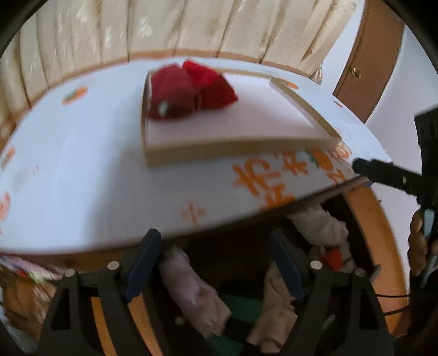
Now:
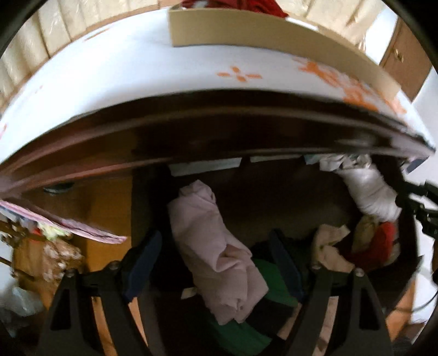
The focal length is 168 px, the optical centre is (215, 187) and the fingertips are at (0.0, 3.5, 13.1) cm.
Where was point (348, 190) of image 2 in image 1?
[297, 229]
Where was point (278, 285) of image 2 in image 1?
[240, 309]
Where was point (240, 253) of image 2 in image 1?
[210, 293]
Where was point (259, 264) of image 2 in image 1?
[224, 297]
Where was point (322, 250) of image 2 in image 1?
[271, 282]
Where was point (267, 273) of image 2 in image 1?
[231, 302]
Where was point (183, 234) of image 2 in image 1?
[173, 286]
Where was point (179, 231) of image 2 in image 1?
[167, 282]
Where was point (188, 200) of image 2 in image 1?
[170, 262]
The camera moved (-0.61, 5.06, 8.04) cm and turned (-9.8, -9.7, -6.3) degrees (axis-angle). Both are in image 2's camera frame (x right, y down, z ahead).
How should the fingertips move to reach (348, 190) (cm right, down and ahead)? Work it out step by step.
Same point in image 1: (297, 229)
Lens distortion: too large to triangulate
Depth by eye ≈ 21.3 cm
Right of the camera ≈ 22.1 cm
Down from the camera ≈ 0.5 cm
Offset = (right, down, depth) - fingertips = (22.1, 0.5, 21.3) - (0.0, 3.5, 13.1) = (22.1, -3.0, 8.2) cm
Would the fingertips close on that exact spot? no
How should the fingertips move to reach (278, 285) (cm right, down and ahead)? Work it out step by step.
Same point in image 1: (240, 309)
Lens distortion: too large to triangulate
Depth by eye ≈ 14.9 cm
Right of the camera ≈ 6.8 cm
Down from the camera ≈ 10.5 cm
Offset = (right, down, depth) - fingertips = (6.8, 10.5, 14.9) - (0.0, 3.5, 13.1) = (6.8, 7.0, 1.8) cm
Would the fingertips close on that exact spot? no
